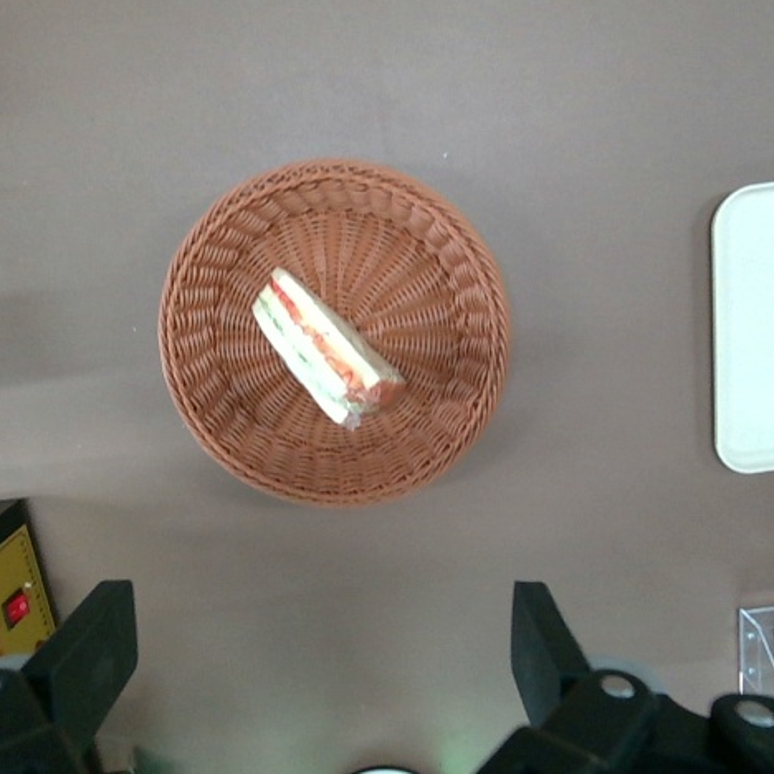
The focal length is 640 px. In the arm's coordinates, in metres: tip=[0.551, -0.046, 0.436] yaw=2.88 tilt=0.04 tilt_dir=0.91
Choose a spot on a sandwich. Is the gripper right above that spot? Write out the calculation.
Sandwich: pixel (326, 349)
Spot straight below the gripper: (364, 369)
Error right in the image ≈ -0.029 m
Error up in the image ≈ 0.012 m
Image right, in the arm's axes = (cos(yaw), sin(yaw)) = (cos(2.88), sin(2.88)) = (-0.966, 0.259)
Image up, in the arm's axes = (-sin(yaw), cos(yaw)) = (-0.259, -0.966)
Move = error right × image right + error up × image up = -0.029 × (-0.966, 0.259) + 0.012 × (-0.259, -0.966) = (0.025, -0.019) m
Target = tip + move = (0.551, -0.046) + (0.025, -0.019) = (0.576, -0.065) m
Length of the move = √(0.025² + (-0.019)²) = 0.031 m
Lined up (within 0.02 m)? 0.031 ≥ 0.02, so no
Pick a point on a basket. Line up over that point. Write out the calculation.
Basket: pixel (215, 396)
Spot straight below the gripper: (364, 369)
Error right in the image ≈ -0.136 m
Error up in the image ≈ -0.038 m
Image right, in the arm's axes = (cos(yaw), sin(yaw)) = (cos(2.88), sin(2.88)) = (-0.966, 0.259)
Image up, in the arm's axes = (-sin(yaw), cos(yaw)) = (-0.259, -0.966)
Move = error right × image right + error up × image up = -0.136 × (-0.966, 0.259) + (-0.038) × (-0.259, -0.966) = (0.141, 0.001) m
Target = tip + move = (0.551, -0.046) + (0.141, 0.001) = (0.692, -0.045) m
Length of the move = √(0.141² + 0.001²) = 0.141 m
Lined up already (within 0.02 m)? 0.141 ≥ 0.02, so no
